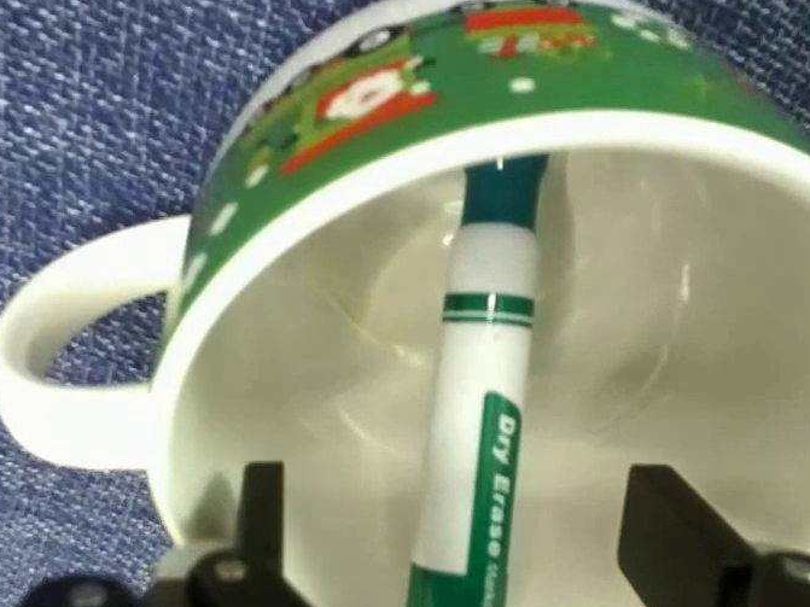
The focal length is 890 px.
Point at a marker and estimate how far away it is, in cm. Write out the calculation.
Location: (456, 594)
Opposite edges: (430, 425), (521, 433)
Size in pixels = sqrt((521 - 430)**2 + (433 - 425)**2) = 91 px
True size ~ 1.7 cm
Depth = focal length * true size / size in pixels = 890 * 1.7 / 91 = 16.6 cm
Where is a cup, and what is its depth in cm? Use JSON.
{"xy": [735, 352], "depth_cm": 17.4}
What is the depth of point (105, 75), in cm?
18.6
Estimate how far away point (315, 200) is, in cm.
11.0
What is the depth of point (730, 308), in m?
0.17
